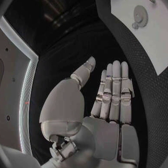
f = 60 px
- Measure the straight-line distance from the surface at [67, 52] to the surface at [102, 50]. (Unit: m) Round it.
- 0.62 metres
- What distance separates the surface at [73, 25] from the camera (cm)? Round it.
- 104 centimetres
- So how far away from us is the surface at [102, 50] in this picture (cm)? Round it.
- 67 centimetres
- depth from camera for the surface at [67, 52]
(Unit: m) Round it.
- 0.96 metres
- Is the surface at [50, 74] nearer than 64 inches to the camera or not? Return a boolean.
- True
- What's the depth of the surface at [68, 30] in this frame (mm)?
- 1120 millimetres
